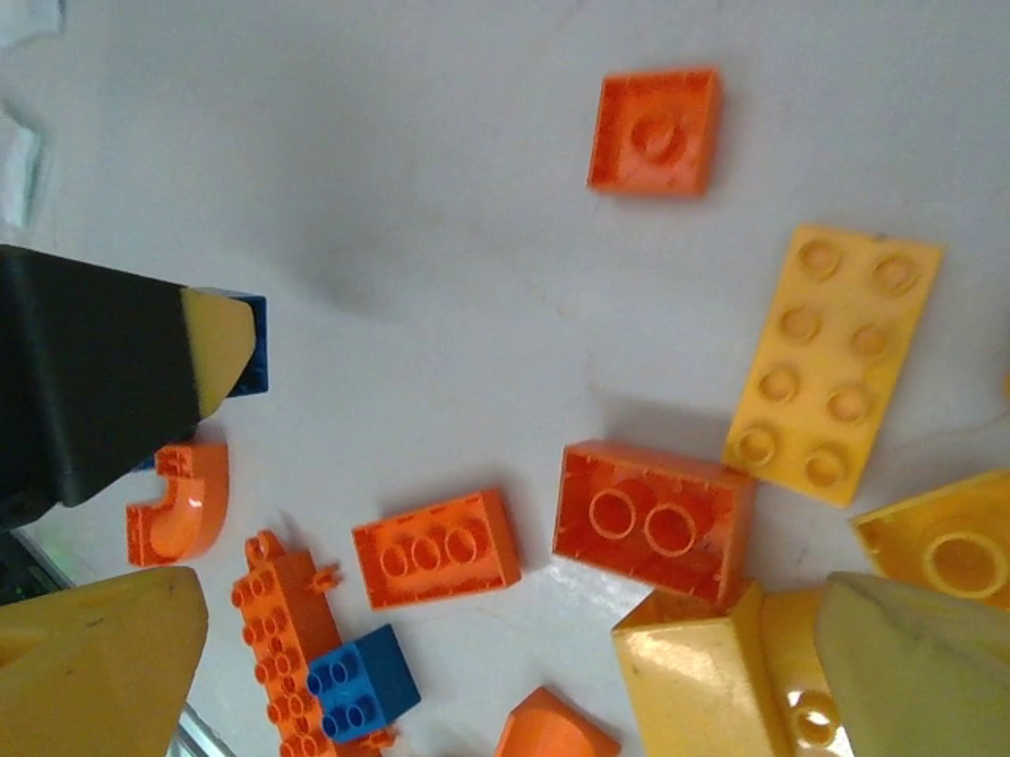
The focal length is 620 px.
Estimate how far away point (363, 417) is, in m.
0.247
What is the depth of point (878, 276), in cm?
14.2
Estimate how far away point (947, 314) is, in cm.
14.2
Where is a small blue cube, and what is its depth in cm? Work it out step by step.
Pixel: (362, 682)
Endpoints: (323, 705), (407, 667)
Size in the image = √((407 - 323)² + (705 - 667)²) = 92 px
Real size ≈ 3.5 cm
Distance from the camera = focal length · real size / size in the image = 620 · 3.5 / 92 = 23.6 cm
